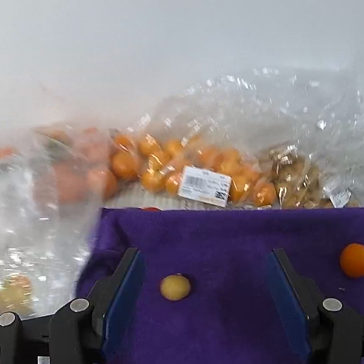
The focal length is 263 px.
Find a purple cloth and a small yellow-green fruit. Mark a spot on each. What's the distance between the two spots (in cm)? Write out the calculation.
Purple cloth: at (231, 296), depth ≈ 23.4 cm
Small yellow-green fruit: at (174, 287), depth ≈ 21.9 cm
Offset across the image ≈ 5.4 cm
Depth offset = 23.4 - 21.9 = 1.5 cm
Straight-line distance = √(offset across the image² + depth offset²) = √(5.4² + 1.5²) = 5.6 cm
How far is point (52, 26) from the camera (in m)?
0.251
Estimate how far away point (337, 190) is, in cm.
30.7
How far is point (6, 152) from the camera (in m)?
0.229
